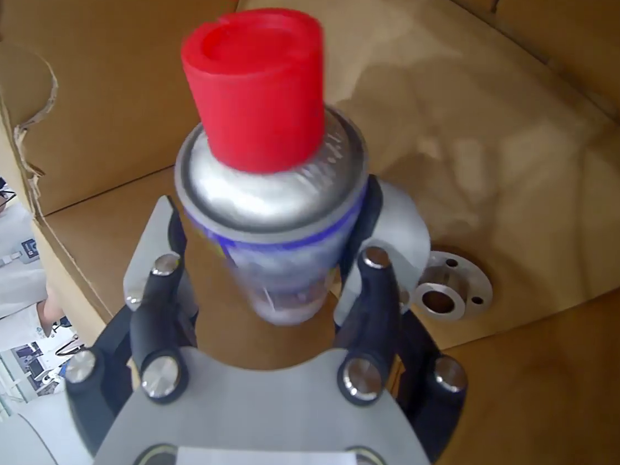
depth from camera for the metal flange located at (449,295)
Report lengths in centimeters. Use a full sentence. The metal flange located at (449,295) sits 16 centimeters from the camera.
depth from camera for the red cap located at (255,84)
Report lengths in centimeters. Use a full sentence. The red cap located at (255,84) sits 6 centimeters from the camera.
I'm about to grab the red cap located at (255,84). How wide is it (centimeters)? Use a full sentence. In reality, the red cap located at (255,84) is 3 centimeters wide.
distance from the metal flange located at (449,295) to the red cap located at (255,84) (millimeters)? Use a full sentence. The estimated distance from the red cap located at (255,84) to the metal flange located at (449,295) is 175 millimeters.
